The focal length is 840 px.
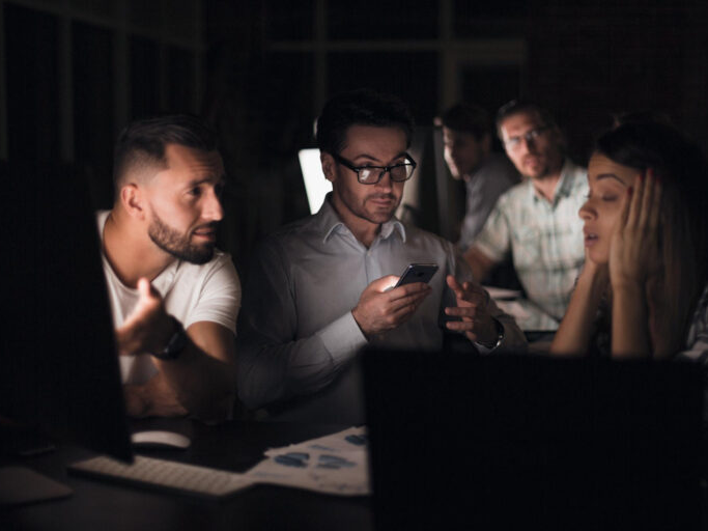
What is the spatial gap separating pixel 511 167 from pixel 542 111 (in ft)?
2.21

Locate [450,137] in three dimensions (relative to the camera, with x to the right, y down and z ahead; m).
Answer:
(0.53, -0.71, 4.63)

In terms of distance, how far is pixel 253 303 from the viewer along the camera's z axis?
7.02ft

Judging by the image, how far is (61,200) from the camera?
1175mm

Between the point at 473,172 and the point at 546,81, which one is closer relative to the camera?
the point at 473,172

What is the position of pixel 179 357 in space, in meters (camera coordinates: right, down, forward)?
(-0.36, 0.19, 1.75)

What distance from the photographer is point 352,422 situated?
2168 mm

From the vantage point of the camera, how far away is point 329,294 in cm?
217

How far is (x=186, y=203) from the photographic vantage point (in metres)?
1.93

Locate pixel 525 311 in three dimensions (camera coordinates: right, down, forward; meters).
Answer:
(0.67, 0.18, 3.28)

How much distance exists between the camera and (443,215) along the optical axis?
2489 millimetres

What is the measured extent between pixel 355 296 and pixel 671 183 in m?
0.84

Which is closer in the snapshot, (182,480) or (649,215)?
(182,480)

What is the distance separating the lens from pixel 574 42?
6.27 meters

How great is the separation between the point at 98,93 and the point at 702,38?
13.7 ft

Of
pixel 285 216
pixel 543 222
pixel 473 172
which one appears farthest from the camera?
pixel 285 216

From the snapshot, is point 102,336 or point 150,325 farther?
point 150,325

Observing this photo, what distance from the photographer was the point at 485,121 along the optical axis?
467 cm

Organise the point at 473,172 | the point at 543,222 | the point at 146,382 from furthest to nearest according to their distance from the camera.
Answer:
the point at 473,172 > the point at 543,222 > the point at 146,382

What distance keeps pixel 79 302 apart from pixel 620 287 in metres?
1.40

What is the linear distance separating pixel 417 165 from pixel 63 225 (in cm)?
136

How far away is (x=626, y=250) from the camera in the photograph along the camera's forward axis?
2115 millimetres

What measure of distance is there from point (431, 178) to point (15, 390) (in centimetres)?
143
